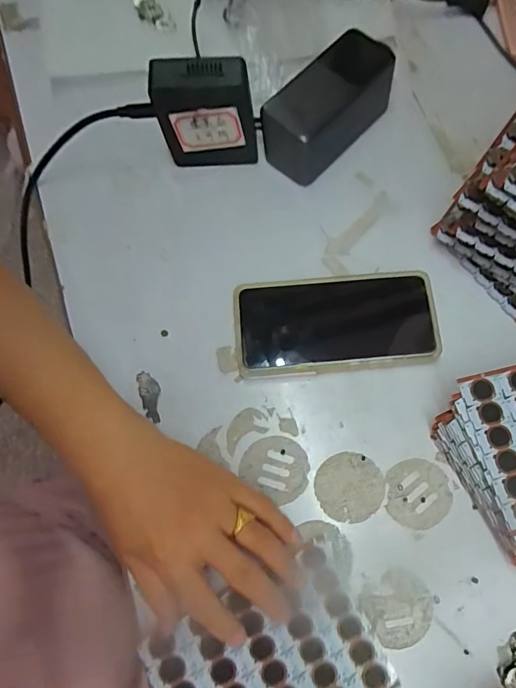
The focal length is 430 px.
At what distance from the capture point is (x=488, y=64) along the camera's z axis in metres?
0.48

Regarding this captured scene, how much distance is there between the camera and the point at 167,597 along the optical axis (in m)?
0.28

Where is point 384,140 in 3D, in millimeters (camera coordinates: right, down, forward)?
(133, -190, 463)

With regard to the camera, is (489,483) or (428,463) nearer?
(489,483)

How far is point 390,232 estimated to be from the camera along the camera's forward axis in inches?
16.06

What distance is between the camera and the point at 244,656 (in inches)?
10.51

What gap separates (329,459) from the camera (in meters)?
0.32

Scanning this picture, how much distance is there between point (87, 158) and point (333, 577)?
424 mm

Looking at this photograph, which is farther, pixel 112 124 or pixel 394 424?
pixel 112 124

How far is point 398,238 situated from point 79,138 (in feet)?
0.95

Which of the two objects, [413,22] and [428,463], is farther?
[413,22]

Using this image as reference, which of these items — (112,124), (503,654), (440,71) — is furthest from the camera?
(440,71)

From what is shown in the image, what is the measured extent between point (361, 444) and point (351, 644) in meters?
0.15

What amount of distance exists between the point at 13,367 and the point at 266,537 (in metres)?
0.20

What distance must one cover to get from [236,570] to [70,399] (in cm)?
15.5

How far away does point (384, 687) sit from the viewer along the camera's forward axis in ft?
0.80

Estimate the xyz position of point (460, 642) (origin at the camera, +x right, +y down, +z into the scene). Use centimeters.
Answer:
(14.4, 21.5, 25.0)

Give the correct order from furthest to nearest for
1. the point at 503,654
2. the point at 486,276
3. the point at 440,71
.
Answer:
the point at 440,71 → the point at 486,276 → the point at 503,654

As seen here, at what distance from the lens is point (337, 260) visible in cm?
40.3

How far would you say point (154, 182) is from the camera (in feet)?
1.52

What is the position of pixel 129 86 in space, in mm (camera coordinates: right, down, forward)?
(-115, -239, 523)

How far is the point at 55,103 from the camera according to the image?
59.2 cm

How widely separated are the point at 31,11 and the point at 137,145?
0.24 meters
